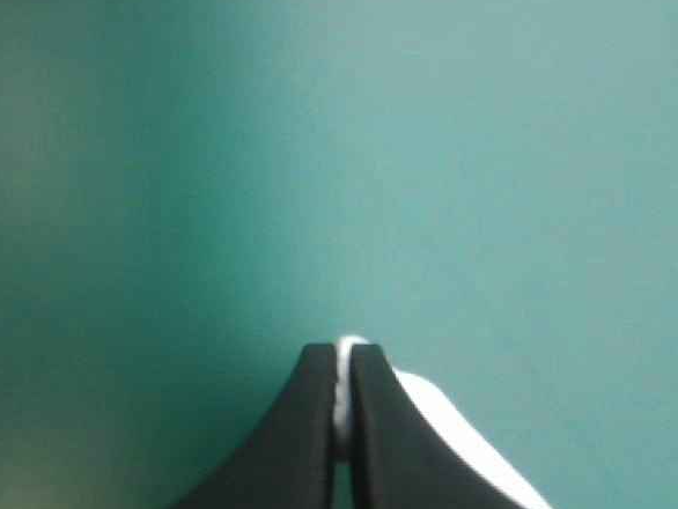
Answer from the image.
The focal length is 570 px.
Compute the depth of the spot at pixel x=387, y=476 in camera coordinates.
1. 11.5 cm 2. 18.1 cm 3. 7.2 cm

3

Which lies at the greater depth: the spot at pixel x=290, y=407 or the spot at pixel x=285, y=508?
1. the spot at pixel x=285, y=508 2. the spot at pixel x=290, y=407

2

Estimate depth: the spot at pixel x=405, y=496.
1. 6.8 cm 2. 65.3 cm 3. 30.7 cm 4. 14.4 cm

1

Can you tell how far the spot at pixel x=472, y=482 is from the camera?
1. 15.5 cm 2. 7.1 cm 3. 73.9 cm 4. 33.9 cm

2

